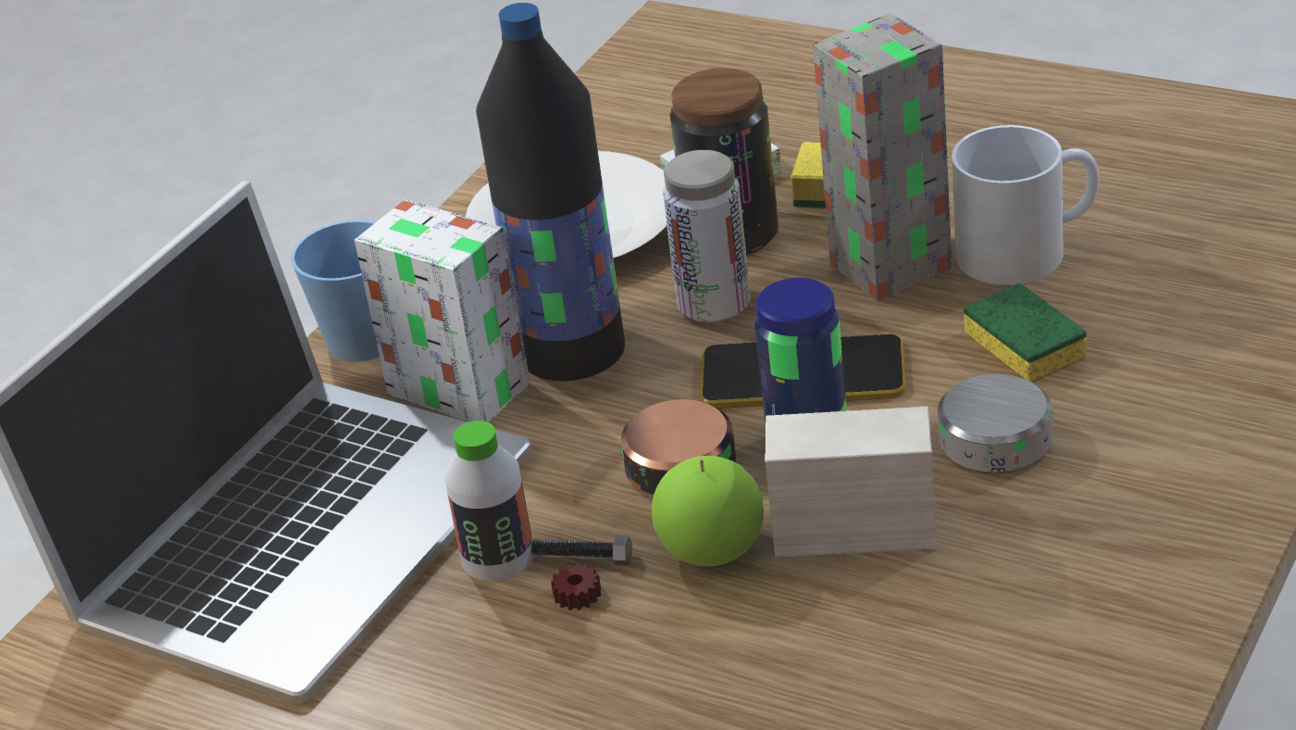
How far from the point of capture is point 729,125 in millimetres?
2007

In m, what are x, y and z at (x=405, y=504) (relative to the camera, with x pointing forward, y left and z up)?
(1.841, 0.183, -0.105)

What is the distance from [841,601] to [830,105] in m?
0.437

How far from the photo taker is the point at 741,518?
5.654 ft

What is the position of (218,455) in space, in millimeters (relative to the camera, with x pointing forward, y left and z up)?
(1886, 332, -70)

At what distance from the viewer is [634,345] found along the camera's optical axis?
199.5 centimetres

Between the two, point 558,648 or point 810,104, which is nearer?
point 558,648

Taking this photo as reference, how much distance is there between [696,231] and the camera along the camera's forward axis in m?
1.949

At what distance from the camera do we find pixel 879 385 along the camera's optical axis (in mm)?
1901

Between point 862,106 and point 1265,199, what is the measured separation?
0.397 metres

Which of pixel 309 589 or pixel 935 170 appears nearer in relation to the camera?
pixel 309 589

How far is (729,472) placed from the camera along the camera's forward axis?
1734 millimetres

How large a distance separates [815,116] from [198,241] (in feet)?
2.161

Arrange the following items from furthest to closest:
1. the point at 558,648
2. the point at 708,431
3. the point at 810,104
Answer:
the point at 810,104 → the point at 708,431 → the point at 558,648

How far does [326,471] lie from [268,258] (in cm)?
17.6

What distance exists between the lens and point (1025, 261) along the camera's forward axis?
199.2cm

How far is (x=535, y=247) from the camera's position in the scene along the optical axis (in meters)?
1.891
